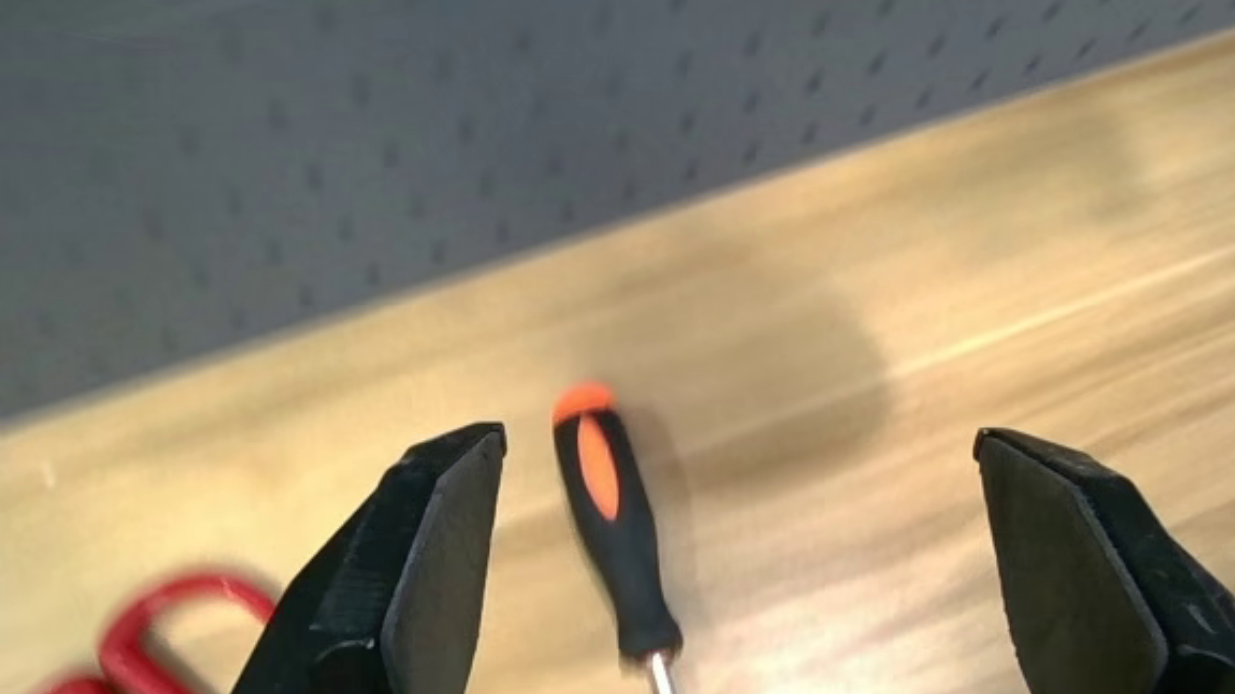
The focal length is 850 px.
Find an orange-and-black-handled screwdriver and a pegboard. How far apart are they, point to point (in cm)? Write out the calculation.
Orange-and-black-handled screwdriver: at (608, 503), depth ≈ 24.6 cm
Pegboard: at (288, 108), depth ≈ 23.5 cm
Offset across the image ≈ 14.2 cm
Depth offset = 24.6 - 23.5 = 1.1 cm
Straight-line distance = √(offset across the image² + depth offset²) = √(14.2² + 1.1²) = 14.2 cm
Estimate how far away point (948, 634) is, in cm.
23.8
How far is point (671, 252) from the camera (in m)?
0.316
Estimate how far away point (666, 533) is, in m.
0.260
